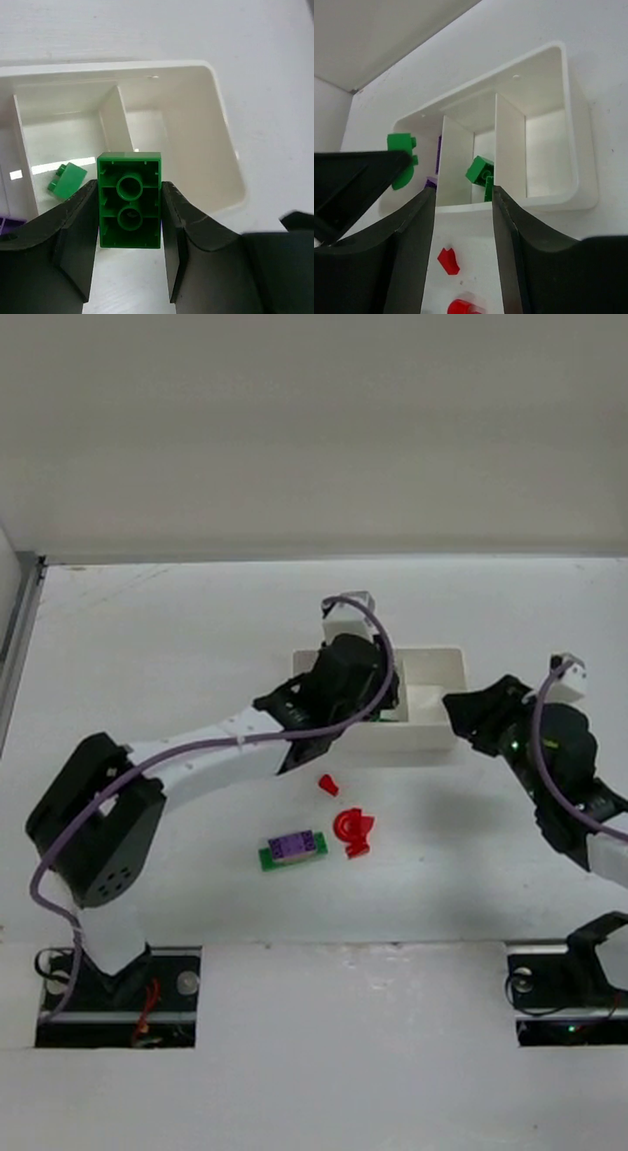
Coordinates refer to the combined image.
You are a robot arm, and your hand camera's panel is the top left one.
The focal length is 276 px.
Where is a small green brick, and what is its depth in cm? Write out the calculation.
Pixel: (69, 181)
Endpoints: (57, 197), (75, 165)
Size in the image = sqrt((75 - 57)**2 + (197 - 165)**2) = 37 px
True size ~ 3.2 cm
Distance from the camera = focal length * true size / size in the image = 276 * 3.2 / 37 = 23.9 cm
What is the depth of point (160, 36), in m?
0.36
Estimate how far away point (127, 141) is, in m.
0.25
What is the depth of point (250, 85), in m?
0.41
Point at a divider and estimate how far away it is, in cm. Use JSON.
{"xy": [115, 118], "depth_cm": 26.3}
